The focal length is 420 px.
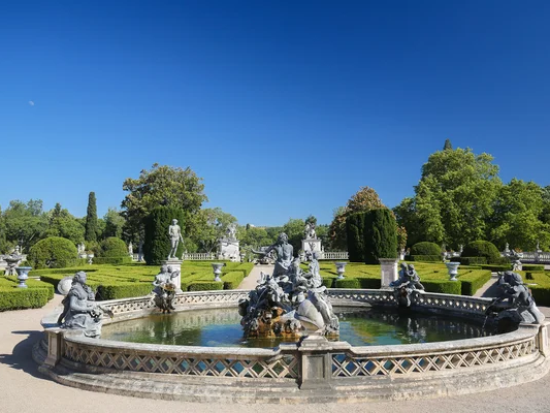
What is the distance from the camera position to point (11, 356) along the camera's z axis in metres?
10.1

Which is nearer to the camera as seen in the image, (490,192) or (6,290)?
(6,290)

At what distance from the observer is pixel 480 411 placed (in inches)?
246

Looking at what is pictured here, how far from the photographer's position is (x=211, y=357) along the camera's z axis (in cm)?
725

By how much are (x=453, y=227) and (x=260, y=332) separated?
4505 centimetres

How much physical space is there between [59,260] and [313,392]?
34.2 metres

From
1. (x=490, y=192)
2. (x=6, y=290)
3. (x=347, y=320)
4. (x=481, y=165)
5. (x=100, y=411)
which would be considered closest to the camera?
(x=100, y=411)

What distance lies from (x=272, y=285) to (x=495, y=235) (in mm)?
44945

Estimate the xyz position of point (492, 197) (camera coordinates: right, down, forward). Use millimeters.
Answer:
(27021, -1076, 51187)

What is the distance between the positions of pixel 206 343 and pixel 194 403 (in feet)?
15.5

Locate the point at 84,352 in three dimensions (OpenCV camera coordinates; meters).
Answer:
(-3.72, 2.85, 8.22)

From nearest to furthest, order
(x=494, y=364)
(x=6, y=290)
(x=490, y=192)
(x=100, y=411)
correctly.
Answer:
(x=100, y=411) < (x=494, y=364) < (x=6, y=290) < (x=490, y=192)

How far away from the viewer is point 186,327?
546 inches

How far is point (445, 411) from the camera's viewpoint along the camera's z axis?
6.27m

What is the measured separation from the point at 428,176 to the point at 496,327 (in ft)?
175

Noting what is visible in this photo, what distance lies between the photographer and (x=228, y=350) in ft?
23.8

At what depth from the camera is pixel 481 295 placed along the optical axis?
20.8 metres

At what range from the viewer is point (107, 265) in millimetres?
35147

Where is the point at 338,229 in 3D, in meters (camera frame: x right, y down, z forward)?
(9.51, 3.46, 61.75)

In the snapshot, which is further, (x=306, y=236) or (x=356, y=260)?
(x=306, y=236)

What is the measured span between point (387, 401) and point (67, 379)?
585 centimetres

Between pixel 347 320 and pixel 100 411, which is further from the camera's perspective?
pixel 347 320

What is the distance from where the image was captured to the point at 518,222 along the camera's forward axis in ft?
159
